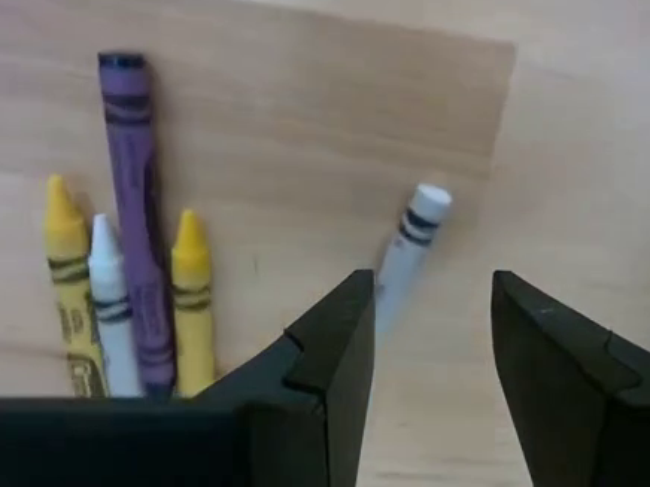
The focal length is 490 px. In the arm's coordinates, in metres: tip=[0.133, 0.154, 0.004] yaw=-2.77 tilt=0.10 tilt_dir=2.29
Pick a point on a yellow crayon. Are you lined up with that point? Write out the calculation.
Yellow crayon: pixel (66, 231)
Going straight down, the gripper lands at: (438, 269)
Gap right in the image ≈ -0.085 m
Gap up in the image ≈ 0.014 m
Image right, in the arm's axes = (cos(yaw), sin(yaw)) = (cos(-2.77), sin(-2.77)) = (-0.932, -0.363)
Image up, in the arm's axes = (-sin(yaw), cos(yaw)) = (0.363, -0.932)
Move = gap right × image right + gap up × image up = -0.085 × (-0.932, -0.363) + 0.014 × (0.363, -0.932) = (0.084, 0.018) m
Target = tip + move = (0.133, 0.154) + (0.084, 0.018) = (0.217, 0.172) m
Length of the move = √(0.084² + 0.018²) = 0.086 m
Lined up (within 0.02 m)? 0.086 ≥ 0.02, so no
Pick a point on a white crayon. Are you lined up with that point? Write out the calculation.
White crayon: pixel (431, 203)
Going straight down, the gripper lands at: (438, 269)
Gap right in the image ≈ -0.003 m
Gap up in the image ≈ 0.018 m
Image right, in the arm's axes = (cos(yaw), sin(yaw)) = (cos(-2.77), sin(-2.77)) = (-0.932, -0.363)
Image up, in the arm's axes = (-sin(yaw), cos(yaw)) = (0.363, -0.932)
Move = gap right × image right + gap up × image up = -0.003 × (-0.932, -0.363) + 0.018 × (0.363, -0.932) = (0.009, -0.016) m
Target = tip + move = (0.133, 0.154) + (0.009, -0.016) = (0.142, 0.138) m
Length of the move = √(0.009² + (-0.016)²) = 0.018 m
Lined up (within 0.02 m)? 0.018 < 0.02, so yes
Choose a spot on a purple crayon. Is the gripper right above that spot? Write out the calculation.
Purple crayon: pixel (122, 69)
Going straight down, the gripper lands at: (438, 269)
Gap right in the image ≈ -0.065 m
Gap up in the image ≈ 0.049 m
Image right, in the arm's axes = (cos(yaw), sin(yaw)) = (cos(-2.77), sin(-2.77)) = (-0.932, -0.363)
Image up, in the arm's axes = (-sin(yaw), cos(yaw)) = (0.363, -0.932)
Move = gap right × image right + gap up × image up = -0.065 × (-0.932, -0.363) + 0.049 × (0.363, -0.932) = (0.078, -0.022) m
Target = tip + move = (0.133, 0.154) + (0.078, -0.022) = (0.211, 0.132) m
Length of the move = √(0.078² + (-0.022)²) = 0.081 m
Lined up (within 0.02 m)? 0.081 ≥ 0.02, so no
